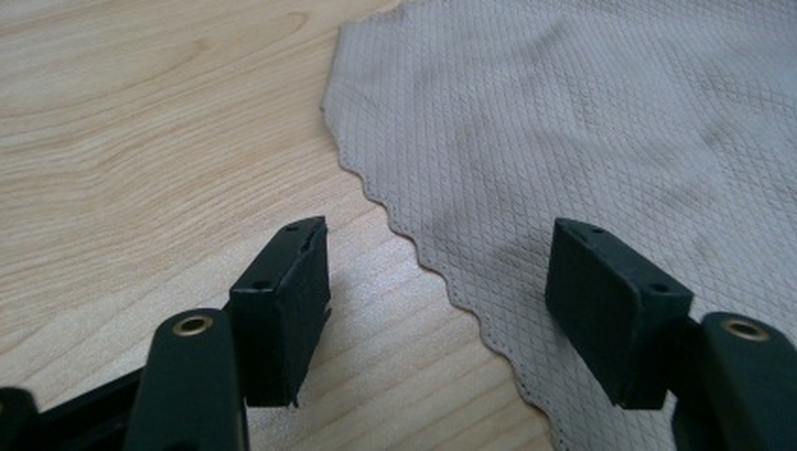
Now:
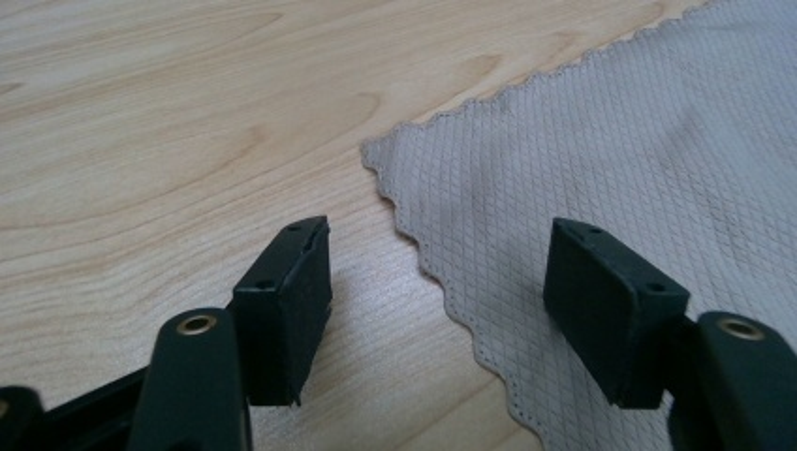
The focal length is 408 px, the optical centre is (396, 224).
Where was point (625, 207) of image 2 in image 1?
[505, 83]
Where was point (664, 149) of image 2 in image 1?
[543, 43]
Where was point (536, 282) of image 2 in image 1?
moved
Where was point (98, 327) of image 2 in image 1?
[67, 182]
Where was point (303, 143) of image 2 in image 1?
[241, 50]
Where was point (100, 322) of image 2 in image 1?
[68, 178]
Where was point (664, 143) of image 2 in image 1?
[543, 39]
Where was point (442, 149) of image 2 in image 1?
[358, 49]
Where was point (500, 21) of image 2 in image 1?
out of view
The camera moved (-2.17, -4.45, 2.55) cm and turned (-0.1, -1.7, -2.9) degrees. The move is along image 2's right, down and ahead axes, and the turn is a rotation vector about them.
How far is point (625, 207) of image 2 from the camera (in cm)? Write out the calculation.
Same point in image 1: (505, 83)
Lens distortion: small
Without the rotation = (505, 83) rotated by (0.1, 1.7, 2.9) degrees = (525, 87)
Parallax in y = 87 − 207 = -120 px
Pixels from centre = 87 − 224 = -137 px
Depth = (focal length × move down − pixels from centre × move ahead) ÷ parallax = (408 × (-4.45) − (-137) × 2.55) ÷ (-120) = (-1815.6 − (-349.35)) ÷ (-120) = -1466.25 ÷ (-120) = 12.2 cm
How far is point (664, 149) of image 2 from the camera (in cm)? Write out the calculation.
Same point in image 1: (543, 43)
Lens distortion: small
Without the rotation = (543, 43) rotated by (0.1, 1.7, 2.9) degrees = (566, 48)
Parallax in y = 48 − 149 = -101 px
Pixels from centre = 48 − 224 = -176 px
Depth = (focal length × move down − pixels from centre × move ahead) ÷ parallax = (408 × (-4.45) − (-176) × 2.55) ÷ (-101) = (-1815.6 − (-448.8)) ÷ (-101) = -1366.8 ÷ (-101) = 13.5 cm
